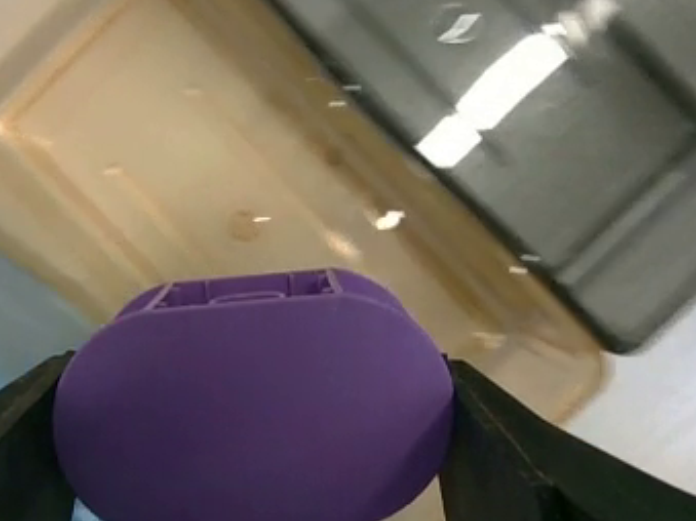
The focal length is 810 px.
**Question:** Compute the depth of the spot at pixel (3,122) in camera coordinates.
A: 8.9 inches
B: 1.6 inches
C: 5.0 inches
D: 2.8 inches
**Answer:** A: 8.9 inches

**Question:** 20 inches — is the spot at pixel (116,261) closer than that to the camera?
A: No
B: Yes
**Answer:** B: Yes

**Question:** Which is the more distant of the spot at pixel (64,52) and the spot at pixel (569,481)?
A: the spot at pixel (64,52)
B: the spot at pixel (569,481)
**Answer:** A: the spot at pixel (64,52)

